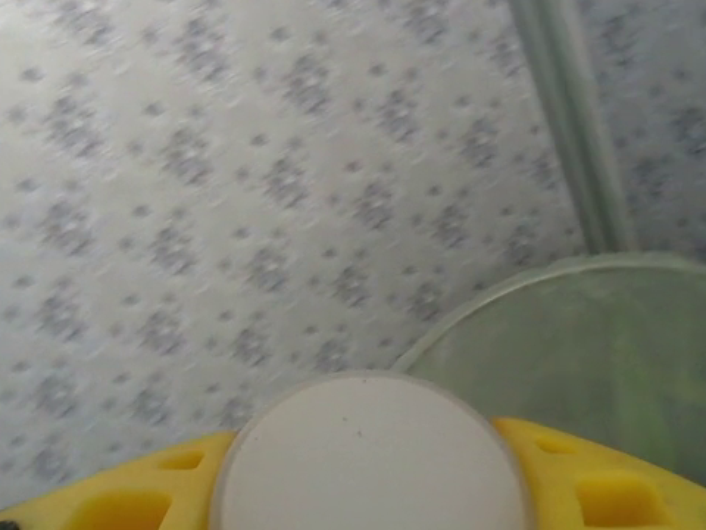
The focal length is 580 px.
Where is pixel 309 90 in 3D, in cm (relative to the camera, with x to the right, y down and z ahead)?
(-3.6, -14.5, 47.2)

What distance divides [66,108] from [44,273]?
0.144 metres

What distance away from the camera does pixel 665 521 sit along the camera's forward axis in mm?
63

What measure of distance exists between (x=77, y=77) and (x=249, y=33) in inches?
5.22

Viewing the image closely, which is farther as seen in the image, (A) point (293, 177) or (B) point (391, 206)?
(B) point (391, 206)

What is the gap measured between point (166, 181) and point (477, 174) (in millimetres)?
286

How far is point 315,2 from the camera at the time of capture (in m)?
0.440

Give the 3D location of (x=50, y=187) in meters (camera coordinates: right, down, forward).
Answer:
(-0.241, -0.062, 0.454)

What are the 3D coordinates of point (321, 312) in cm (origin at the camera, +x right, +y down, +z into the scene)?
(-3.2, 4.7, 57.7)

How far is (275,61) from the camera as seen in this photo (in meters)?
0.454

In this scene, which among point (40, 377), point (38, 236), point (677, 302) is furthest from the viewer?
point (40, 377)

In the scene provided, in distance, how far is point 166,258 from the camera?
507 millimetres

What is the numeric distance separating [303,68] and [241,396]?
33.4 centimetres

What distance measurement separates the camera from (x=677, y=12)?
354 millimetres

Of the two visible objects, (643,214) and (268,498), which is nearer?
(268,498)

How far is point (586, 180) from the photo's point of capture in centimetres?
56.0

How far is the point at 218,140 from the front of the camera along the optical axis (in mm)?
471

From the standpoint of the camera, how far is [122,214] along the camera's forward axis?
1.571 feet

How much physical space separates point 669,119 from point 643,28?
74mm

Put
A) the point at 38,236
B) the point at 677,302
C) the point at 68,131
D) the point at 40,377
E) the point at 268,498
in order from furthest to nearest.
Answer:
the point at 40,377, the point at 38,236, the point at 68,131, the point at 677,302, the point at 268,498

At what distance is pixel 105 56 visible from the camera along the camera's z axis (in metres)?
0.420
